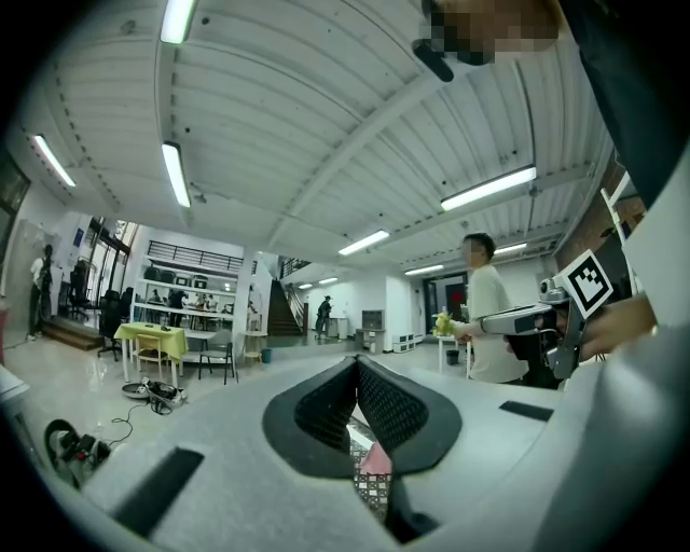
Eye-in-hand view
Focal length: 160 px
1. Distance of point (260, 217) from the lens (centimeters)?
275.5 centimeters.
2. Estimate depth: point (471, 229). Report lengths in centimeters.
298.2 centimeters from the camera.
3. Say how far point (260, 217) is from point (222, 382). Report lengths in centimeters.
Best guess: 286.2 centimeters.
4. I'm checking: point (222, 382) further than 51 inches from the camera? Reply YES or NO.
YES.
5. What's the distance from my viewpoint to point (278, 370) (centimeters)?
About 269.5 centimeters.
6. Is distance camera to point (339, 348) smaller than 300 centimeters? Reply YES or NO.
NO.
